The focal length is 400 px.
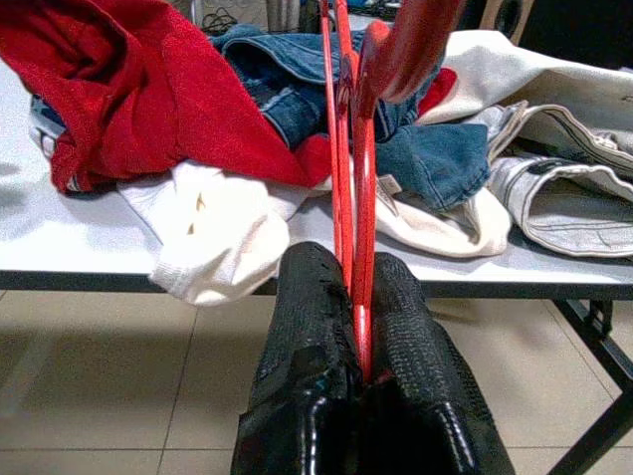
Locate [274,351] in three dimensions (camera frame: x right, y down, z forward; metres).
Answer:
(-0.007, 0.017, 0.062)

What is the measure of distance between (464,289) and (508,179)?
0.350ft

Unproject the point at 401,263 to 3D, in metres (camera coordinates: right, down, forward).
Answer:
(0.018, 0.005, 0.083)

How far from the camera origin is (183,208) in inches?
9.90

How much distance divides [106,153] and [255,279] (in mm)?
149

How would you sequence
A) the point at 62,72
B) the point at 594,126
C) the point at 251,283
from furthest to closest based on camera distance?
the point at 594,126 > the point at 62,72 > the point at 251,283

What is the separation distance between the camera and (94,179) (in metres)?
0.297

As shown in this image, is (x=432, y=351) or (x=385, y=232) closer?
(x=432, y=351)

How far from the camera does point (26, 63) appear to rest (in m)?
0.254

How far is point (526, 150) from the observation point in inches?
14.34

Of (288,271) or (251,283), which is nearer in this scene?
(288,271)

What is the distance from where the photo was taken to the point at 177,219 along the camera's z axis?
24.6 cm

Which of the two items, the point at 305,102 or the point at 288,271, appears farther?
the point at 305,102

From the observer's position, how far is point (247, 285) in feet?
0.712

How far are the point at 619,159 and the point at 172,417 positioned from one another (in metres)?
0.908

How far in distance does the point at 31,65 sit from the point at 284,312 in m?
0.285

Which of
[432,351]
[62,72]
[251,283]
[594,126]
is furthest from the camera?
[594,126]

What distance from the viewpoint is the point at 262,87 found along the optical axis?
12.29 inches

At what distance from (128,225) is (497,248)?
260 mm

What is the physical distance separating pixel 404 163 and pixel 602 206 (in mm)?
166

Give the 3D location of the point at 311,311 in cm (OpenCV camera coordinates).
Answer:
(-0.1, 1.2, 6.5)

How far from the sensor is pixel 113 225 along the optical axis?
27.7 cm

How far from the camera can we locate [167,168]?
0.292m
